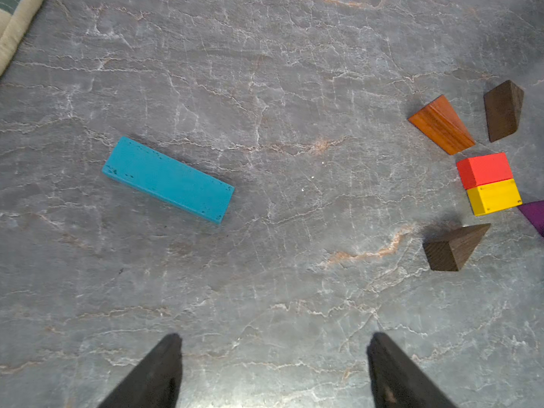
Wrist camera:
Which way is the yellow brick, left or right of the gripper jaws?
Right.
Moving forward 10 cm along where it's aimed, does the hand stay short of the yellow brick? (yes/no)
Yes.
